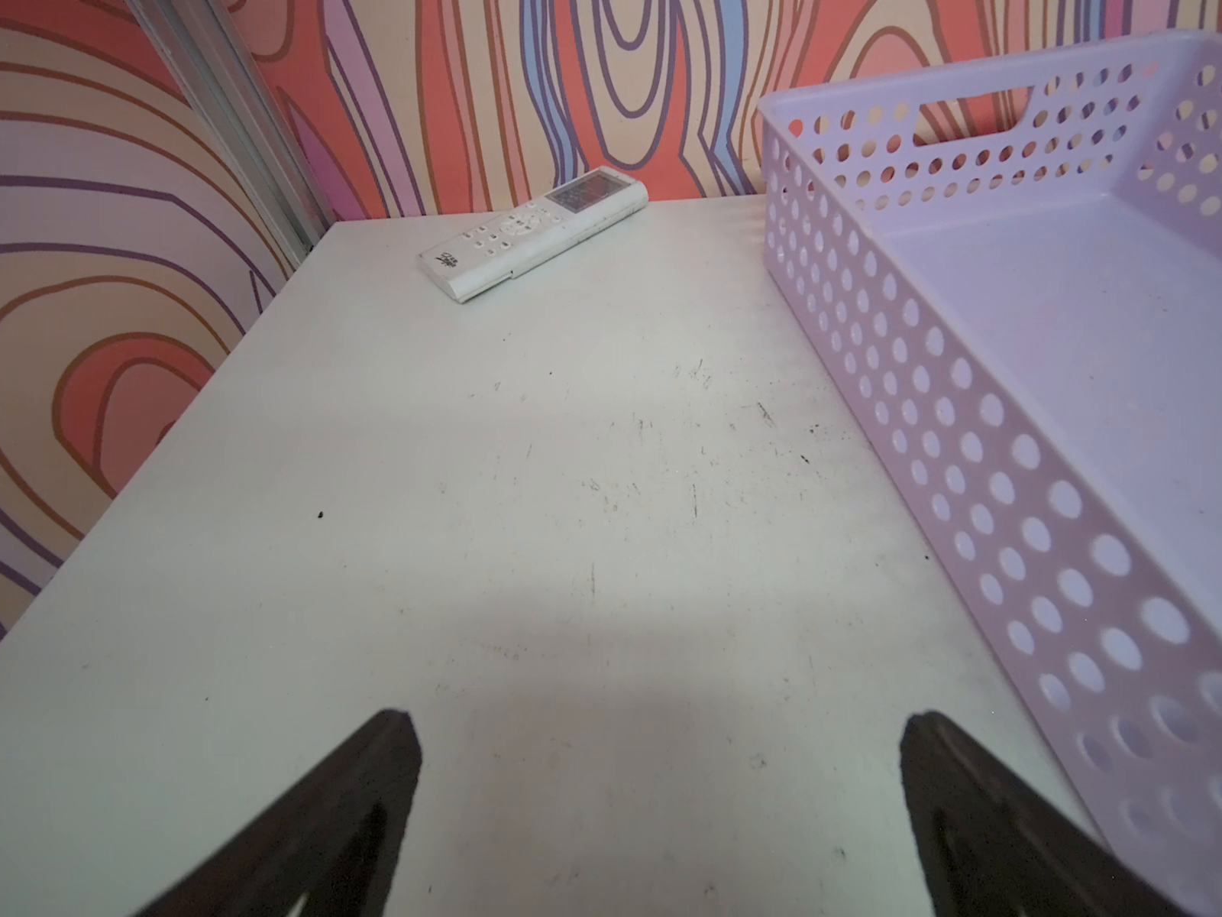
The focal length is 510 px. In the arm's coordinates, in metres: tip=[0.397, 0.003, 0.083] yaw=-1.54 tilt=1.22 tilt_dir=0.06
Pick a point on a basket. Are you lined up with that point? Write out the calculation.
Basket: pixel (1084, 294)
Spot straight below the gripper: (672, 819)
Offset right in the picture ≈ 0.229 m
Offset up in the picture ≈ 0.219 m
Picture right, in the arm's axes = (cos(yaw), sin(yaw)) = (cos(-1.54), sin(-1.54)) = (0.031, -1.000)
Picture up, in the arm's axes = (-sin(yaw), cos(yaw)) = (1.000, 0.031)
Move = offset right * picture right + offset up * picture up = 0.229 * (0.031, -1.000) + 0.219 * (1.000, 0.031) = (0.226, -0.222) m
Goal = tip + move = (0.397, 0.003) + (0.226, -0.222) = (0.623, -0.219) m
Distance to move = sqrt(0.226^2 + (-0.222)^2) = 0.317 m
Lined up (within 0.02 m)? 0.317 >= 0.02, so no
